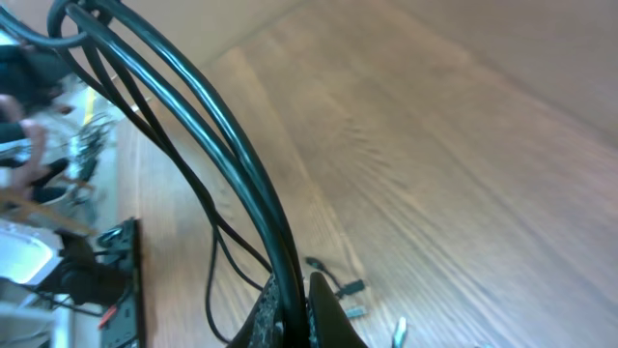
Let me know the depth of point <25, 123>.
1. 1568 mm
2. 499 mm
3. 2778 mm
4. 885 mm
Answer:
1
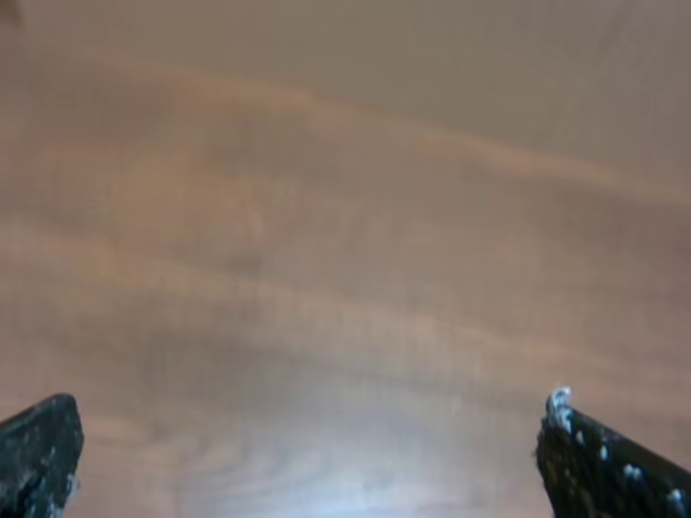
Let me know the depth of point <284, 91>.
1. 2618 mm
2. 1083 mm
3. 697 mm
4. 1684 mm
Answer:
3
